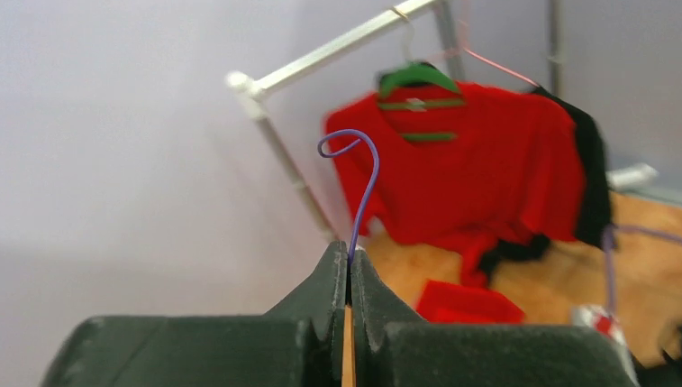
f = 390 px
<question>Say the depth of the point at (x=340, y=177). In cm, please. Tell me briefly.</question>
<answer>Along the camera's viewing axis, the point at (x=340, y=177) is 80.3 centimetres out.</answer>
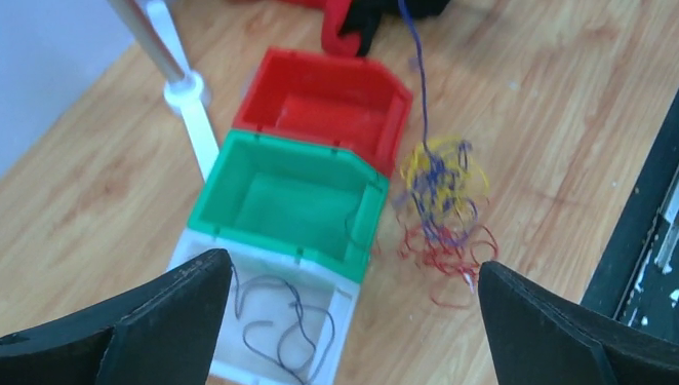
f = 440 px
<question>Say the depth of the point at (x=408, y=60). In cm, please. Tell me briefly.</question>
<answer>Along the camera's viewing axis, the point at (x=408, y=60) is 60.3 centimetres out.</answer>
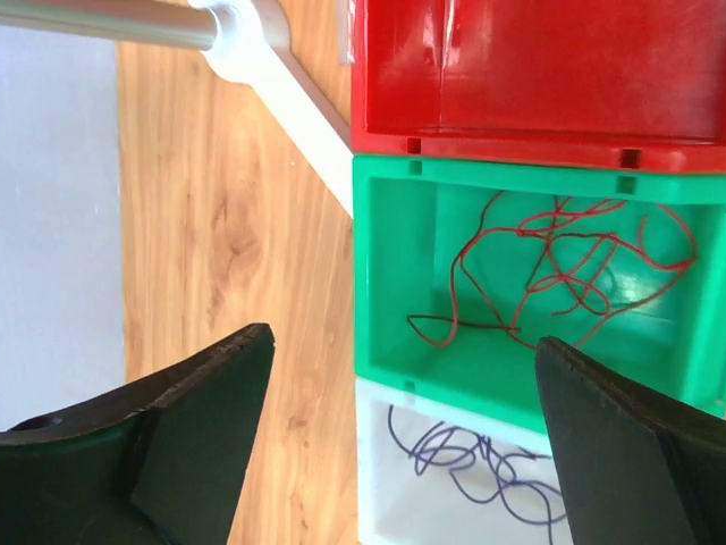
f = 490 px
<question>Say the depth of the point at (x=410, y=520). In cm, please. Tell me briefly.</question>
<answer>Along the camera's viewing axis, the point at (x=410, y=520) is 30.2 centimetres out.</answer>
